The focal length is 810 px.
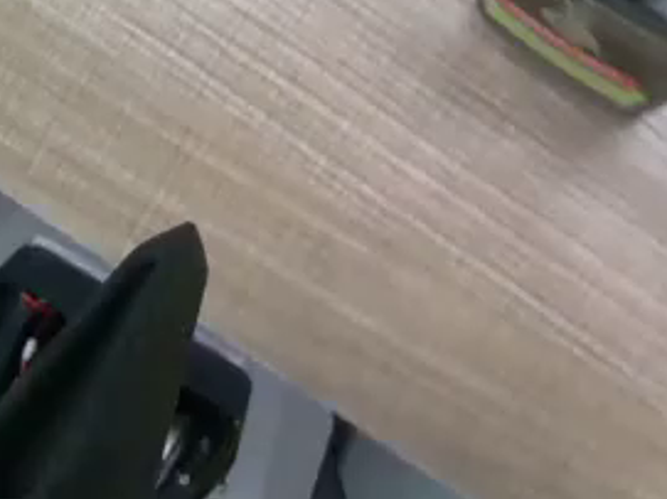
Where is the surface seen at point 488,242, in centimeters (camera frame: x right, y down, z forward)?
(4.9, -0.2, 25.1)

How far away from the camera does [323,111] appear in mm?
258

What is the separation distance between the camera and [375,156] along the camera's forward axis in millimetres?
256

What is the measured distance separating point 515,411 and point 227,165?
0.397ft

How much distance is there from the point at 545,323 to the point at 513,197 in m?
0.04

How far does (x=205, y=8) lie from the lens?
10.35 inches

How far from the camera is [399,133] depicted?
0.832 feet

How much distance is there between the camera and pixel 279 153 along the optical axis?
26.2 centimetres

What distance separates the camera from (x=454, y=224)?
0.829ft

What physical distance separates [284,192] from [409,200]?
40 mm

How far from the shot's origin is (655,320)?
0.793 ft

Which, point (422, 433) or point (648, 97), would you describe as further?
point (422, 433)

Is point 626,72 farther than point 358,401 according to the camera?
No

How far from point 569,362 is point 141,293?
0.18 meters

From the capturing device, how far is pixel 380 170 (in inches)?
10.08

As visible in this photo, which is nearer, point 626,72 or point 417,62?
point 626,72

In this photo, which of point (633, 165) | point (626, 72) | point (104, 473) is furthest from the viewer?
point (633, 165)

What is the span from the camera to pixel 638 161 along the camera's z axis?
9.41 inches

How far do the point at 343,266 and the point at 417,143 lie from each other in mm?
45

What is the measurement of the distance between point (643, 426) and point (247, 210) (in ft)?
0.47

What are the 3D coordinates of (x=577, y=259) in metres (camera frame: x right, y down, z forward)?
(0.076, 0.003, 0.245)

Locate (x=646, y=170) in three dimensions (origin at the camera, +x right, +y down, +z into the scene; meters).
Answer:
(0.096, -0.024, 0.239)

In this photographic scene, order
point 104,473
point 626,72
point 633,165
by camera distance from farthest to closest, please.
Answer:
point 633,165
point 626,72
point 104,473
